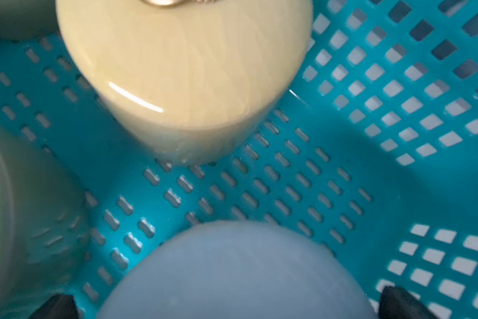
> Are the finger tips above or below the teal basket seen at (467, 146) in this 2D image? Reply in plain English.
In the 2D image, the finger tips are below the teal basket seen at (467, 146).
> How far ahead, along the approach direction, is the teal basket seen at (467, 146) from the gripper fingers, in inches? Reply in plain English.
Close to 2.4 in.
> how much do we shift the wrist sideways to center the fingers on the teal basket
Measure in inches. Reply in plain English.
That's 4.3 in to the right.
